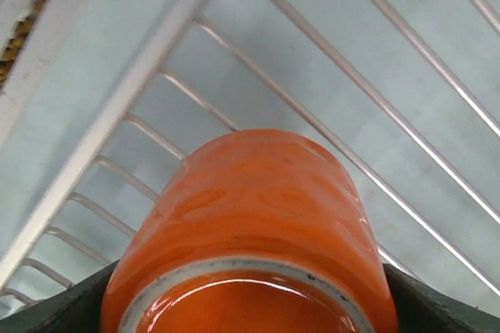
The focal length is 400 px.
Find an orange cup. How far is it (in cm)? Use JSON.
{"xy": [249, 328], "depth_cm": 9.8}
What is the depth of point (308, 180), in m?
0.114
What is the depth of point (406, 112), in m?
0.202
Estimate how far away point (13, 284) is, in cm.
25.7
